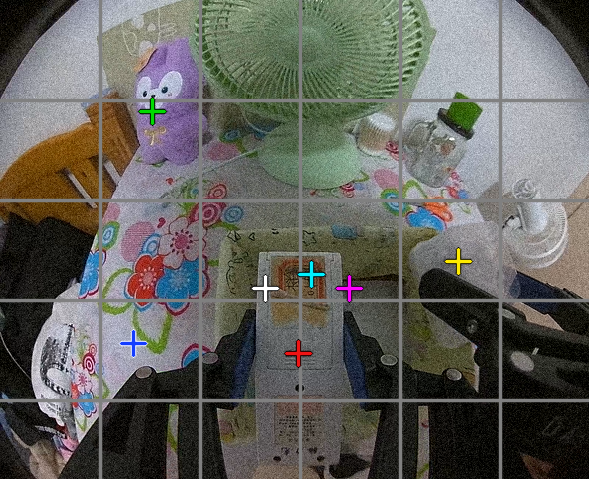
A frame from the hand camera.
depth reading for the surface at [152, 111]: 9.3 inches
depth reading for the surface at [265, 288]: 4.4 inches
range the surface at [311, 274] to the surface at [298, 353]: 1.6 inches
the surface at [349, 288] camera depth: 9.7 inches
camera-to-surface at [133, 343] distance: 7.9 inches
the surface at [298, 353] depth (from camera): 3.9 inches
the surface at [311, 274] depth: 4.5 inches
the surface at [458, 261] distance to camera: 3.4 inches
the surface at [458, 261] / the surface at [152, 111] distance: 15.7 inches
